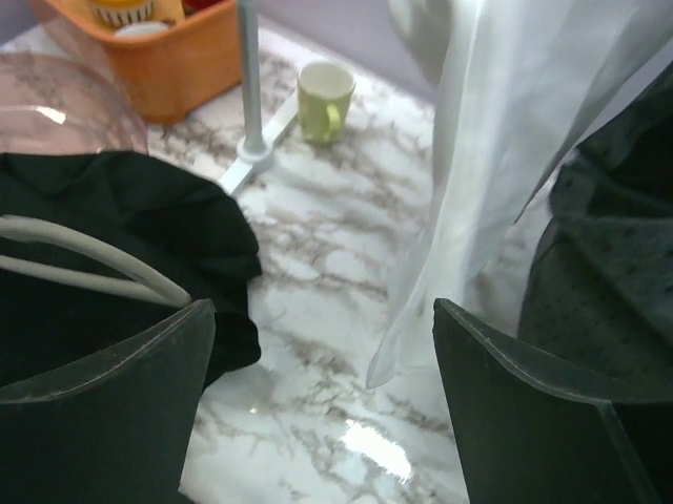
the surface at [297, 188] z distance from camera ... 63.9 cm.
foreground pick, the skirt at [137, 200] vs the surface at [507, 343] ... The surface at [507, 343].
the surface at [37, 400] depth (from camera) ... 6.4 cm.
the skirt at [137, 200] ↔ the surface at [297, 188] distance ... 25.4 cm.
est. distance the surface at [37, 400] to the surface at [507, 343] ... 9.4 cm.
